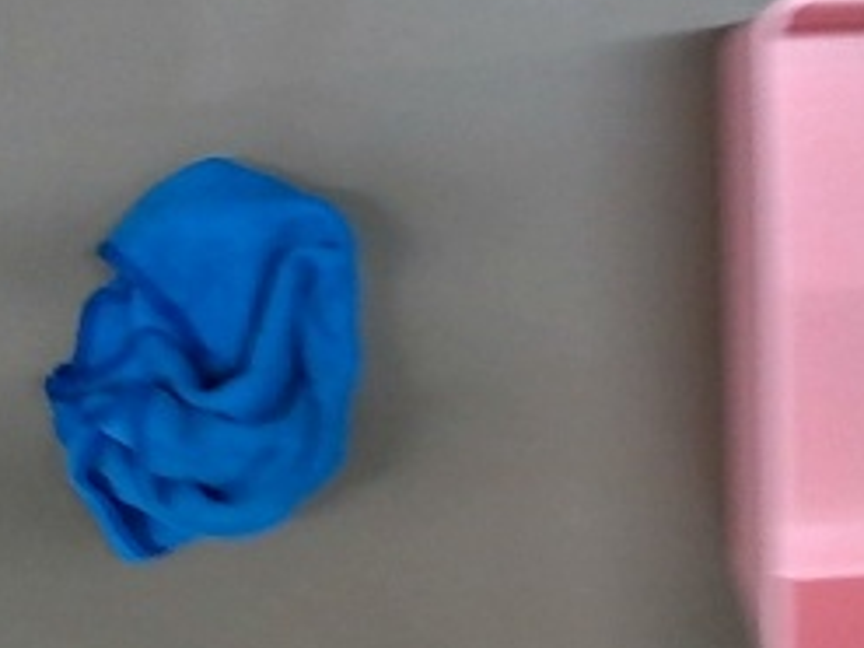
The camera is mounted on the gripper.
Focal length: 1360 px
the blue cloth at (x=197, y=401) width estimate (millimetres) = 103
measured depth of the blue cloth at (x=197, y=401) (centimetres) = 46.8
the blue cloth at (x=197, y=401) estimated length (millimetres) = 150
